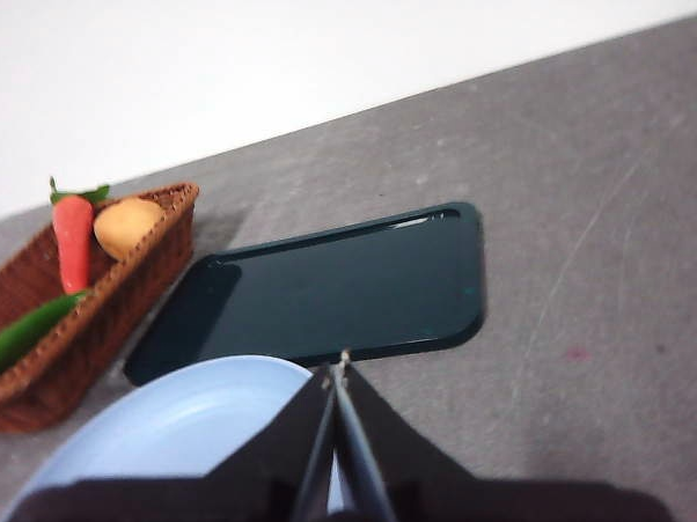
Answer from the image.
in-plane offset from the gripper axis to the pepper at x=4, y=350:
Left 26.4 centimeters, then down 13.4 centimeters.
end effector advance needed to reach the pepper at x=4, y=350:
26.4 centimeters.
